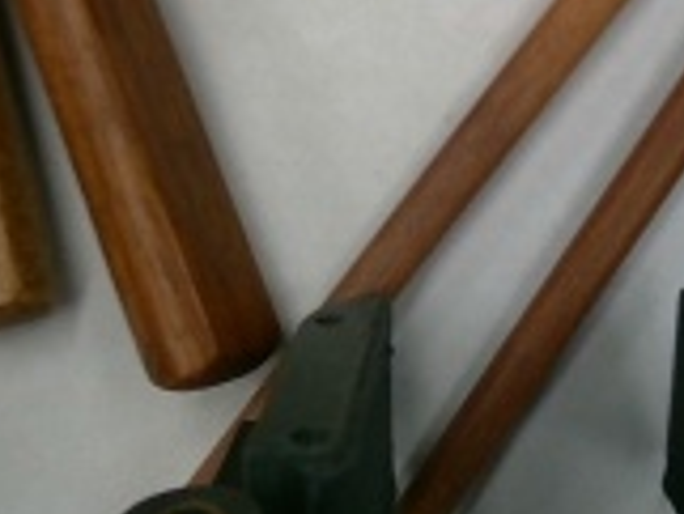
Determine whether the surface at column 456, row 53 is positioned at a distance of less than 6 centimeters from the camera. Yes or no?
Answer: no
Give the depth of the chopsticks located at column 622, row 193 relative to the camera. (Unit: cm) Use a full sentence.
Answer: The camera is separated from the chopsticks located at column 622, row 193 by 11.0 centimeters.
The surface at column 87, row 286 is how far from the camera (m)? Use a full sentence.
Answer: The camera sees the surface at column 87, row 286 at a depth of 0.117 meters.
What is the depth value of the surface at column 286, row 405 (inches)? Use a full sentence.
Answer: In camera coordinates, the surface at column 286, row 405 has a depth of 3.0 inches.
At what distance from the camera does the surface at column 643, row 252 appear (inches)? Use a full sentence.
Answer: From the lens, the surface at column 643, row 252 is about 4.3 inches away.
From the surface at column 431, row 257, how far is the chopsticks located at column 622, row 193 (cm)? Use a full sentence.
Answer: The distance separating the surface at column 431, row 257 and the chopsticks located at column 622, row 193 is roughly 2.5 centimeters.
